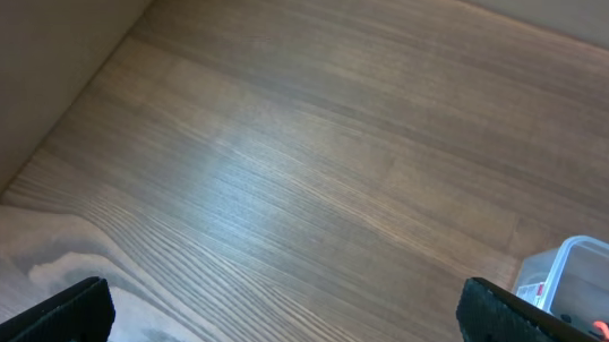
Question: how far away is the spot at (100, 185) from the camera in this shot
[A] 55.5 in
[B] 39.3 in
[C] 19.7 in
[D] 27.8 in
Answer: C

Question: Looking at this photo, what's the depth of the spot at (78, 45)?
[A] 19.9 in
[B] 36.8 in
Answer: A

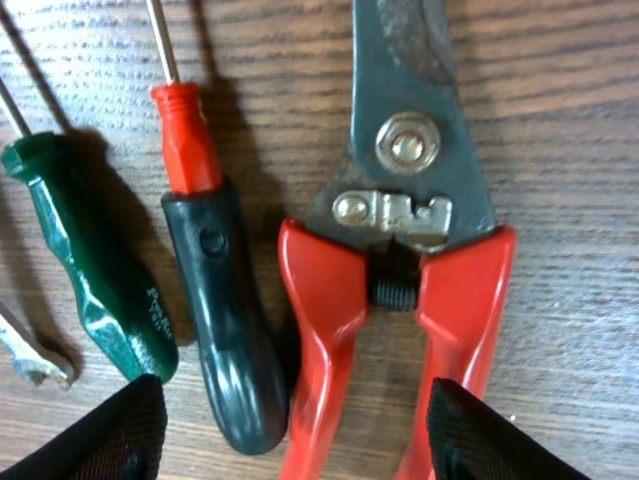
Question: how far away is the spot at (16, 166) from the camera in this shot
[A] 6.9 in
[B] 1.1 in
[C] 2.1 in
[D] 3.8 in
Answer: D

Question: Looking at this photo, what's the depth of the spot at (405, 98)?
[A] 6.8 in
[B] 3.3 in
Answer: B

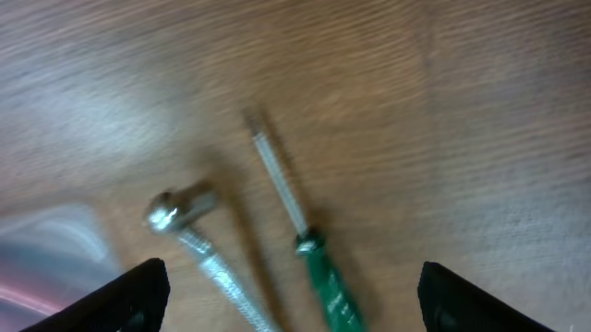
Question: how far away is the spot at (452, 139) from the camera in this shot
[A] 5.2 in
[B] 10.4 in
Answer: A

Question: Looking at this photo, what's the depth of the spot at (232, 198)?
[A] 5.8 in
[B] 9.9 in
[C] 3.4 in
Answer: A

